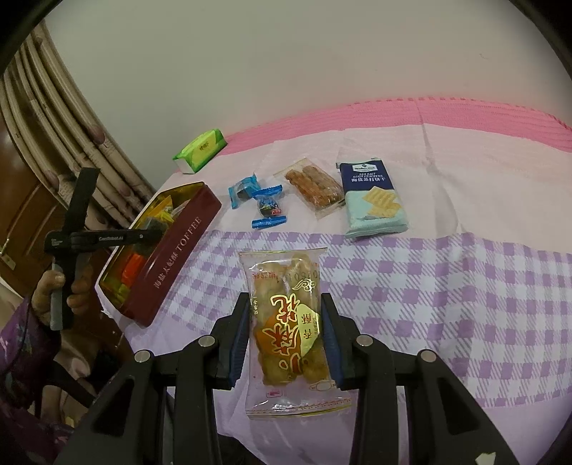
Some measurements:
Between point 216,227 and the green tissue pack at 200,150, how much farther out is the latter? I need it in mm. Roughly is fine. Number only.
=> 204
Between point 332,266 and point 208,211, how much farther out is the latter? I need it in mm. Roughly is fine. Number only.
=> 134
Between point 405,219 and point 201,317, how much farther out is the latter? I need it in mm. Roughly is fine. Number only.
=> 37
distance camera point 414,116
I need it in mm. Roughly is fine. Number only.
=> 301
